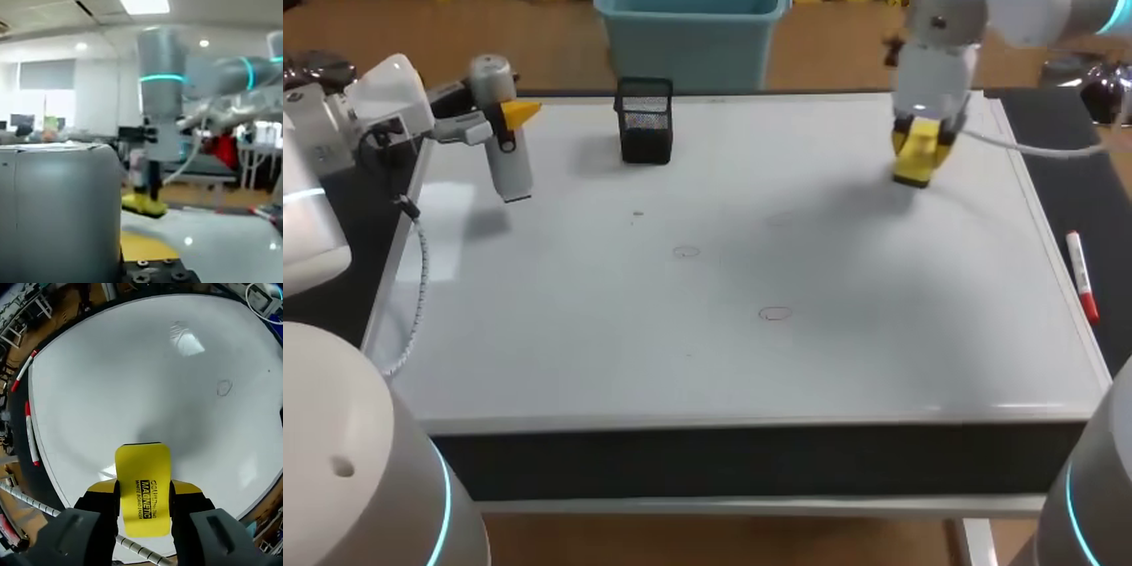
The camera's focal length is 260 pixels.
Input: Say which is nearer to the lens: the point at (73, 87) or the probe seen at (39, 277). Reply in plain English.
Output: I'd say the probe seen at (39, 277).
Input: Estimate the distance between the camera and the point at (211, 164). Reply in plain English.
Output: The depth is 2.11 meters.
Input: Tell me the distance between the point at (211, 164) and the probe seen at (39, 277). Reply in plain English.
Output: approx 2.15 meters
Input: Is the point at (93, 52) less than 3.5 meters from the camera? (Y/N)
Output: N.
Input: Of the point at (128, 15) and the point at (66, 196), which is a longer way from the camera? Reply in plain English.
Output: I'd go with the point at (128, 15).
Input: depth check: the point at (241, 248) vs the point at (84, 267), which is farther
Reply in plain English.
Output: That would be the point at (241, 248).
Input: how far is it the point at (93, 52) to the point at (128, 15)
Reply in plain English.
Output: The distance is about 1.55 meters.
